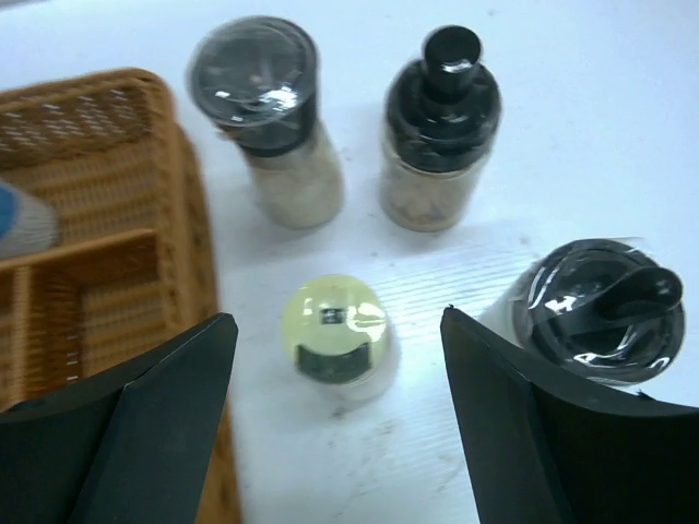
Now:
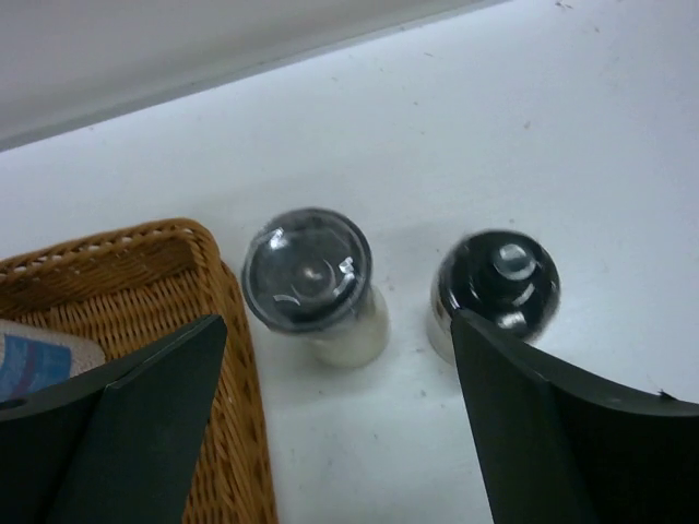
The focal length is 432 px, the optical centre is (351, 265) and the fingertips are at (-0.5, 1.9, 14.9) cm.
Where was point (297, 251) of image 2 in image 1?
[244, 52]
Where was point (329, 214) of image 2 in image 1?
[278, 20]
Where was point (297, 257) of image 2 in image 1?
[244, 58]
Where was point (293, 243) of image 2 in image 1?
[241, 44]
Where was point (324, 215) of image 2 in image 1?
[274, 21]
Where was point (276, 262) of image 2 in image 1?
[223, 61]
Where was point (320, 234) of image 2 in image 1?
[268, 35]
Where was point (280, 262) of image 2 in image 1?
[226, 61]
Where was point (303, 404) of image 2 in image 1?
[258, 264]
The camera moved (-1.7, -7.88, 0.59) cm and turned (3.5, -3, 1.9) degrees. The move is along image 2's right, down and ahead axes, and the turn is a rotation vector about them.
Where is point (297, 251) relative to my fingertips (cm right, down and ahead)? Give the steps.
Match in image 1: (244, 52)
Lens distortion: small
Corrected for the turn = (244, 52) rotated by (-3.5, 3, -1.9) degrees = (264, 89)
Disparity in y = 89 - 251 = -162 px
Pixels from centre = 89 - 265 = -176 px
Depth = (focal length × move down - pixels from centre × move ahead) / disparity = (432 × (-7.88) - (-176) × 0.59) / (-162) = (-3404.16 - (-103.84)) / (-162) = -3300.32 / (-162) = 20.4 cm
Right of the camera = (x - centre x) × depth / focal length = (297 - 351) × 20.4 / 432 = -2.5 cm
Down from the camera = (y - centre y) × depth / focal length = (251 - 265) × 20.4 / 432 = -0.7 cm
From the fingertips = (right, down, depth) - fingertips = (-2.5, -0.7, 20.4) - (-0.5, 1.9, 14.9) = (-2.0, -2.6, 5.5) cm
Is that point where the fingertips would close? no
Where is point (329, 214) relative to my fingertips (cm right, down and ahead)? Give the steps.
Match in image 1: (278, 20)
Lens distortion: small
Corrected for the turn = (278, 20) rotated by (-3.5, 3, -1.9) degrees = (296, 58)
Disparity in y = 58 - 214 = -156 px
Pixels from centre = 58 - 265 = -207 px
Depth = (focal length × move down - pixels from centre × move ahead) / disparity = (432 × (-7.88) - (-207) × 0.59) / (-156) = (-3404.16 - (-122.13)) / (-156) = -3282.03 / (-156) = 21.0 cm
Right of the camera = (x - centre x) × depth / focal length = (329 - 351) × 21.0 / 432 = -1.1 cm
Down from the camera = (y - centre y) × depth / focal length = (214 - 265) × 21.0 / 432 = -2.5 cm
From the fingertips = (right, down, depth) - fingertips = (-1.1, -2.5, 21.0) - (-0.5, 1.9, 14.9) = (-0.6, -4.4, 6.1) cm
Is that point where the fingertips would close? no
